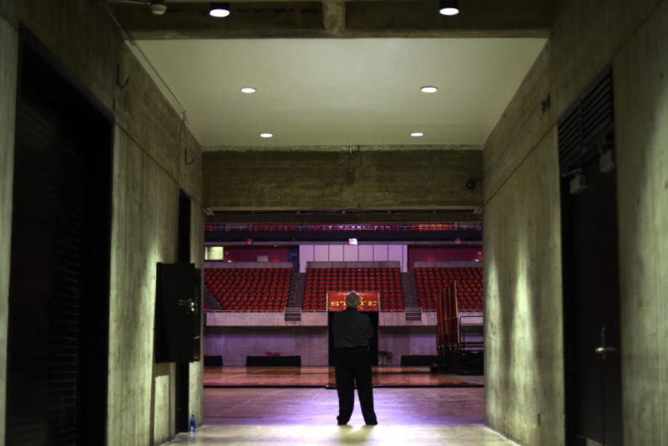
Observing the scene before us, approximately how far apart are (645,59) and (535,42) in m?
2.57

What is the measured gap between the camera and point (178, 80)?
743 cm

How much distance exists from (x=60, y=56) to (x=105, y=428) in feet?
8.16

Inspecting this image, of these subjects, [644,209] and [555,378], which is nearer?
[644,209]

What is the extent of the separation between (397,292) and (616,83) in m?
26.2

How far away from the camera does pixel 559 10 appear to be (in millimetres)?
5643

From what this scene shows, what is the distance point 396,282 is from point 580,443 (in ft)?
84.0

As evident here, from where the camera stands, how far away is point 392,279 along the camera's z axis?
31.2 meters

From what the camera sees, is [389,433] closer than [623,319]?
No

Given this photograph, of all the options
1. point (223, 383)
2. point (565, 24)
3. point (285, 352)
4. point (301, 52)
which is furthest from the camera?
point (285, 352)

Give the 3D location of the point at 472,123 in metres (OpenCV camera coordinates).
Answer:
(1.49, -1.07, 8.81)

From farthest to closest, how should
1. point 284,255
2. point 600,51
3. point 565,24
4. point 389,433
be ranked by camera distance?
point 284,255 → point 389,433 → point 565,24 → point 600,51

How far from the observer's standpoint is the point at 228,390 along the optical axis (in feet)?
52.4

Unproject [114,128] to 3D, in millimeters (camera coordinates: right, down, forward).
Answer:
(-1534, -660, 5792)

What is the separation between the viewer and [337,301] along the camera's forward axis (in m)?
27.5

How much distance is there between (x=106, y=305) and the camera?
5.67 meters

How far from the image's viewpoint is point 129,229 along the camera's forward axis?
20.5 ft

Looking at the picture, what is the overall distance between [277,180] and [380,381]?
30.5ft

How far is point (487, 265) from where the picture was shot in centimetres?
922

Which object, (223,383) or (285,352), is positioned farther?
(285,352)

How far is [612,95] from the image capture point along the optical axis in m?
4.41

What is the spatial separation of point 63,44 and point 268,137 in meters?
4.77

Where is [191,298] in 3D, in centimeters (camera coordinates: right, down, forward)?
(-127, 68, 737)
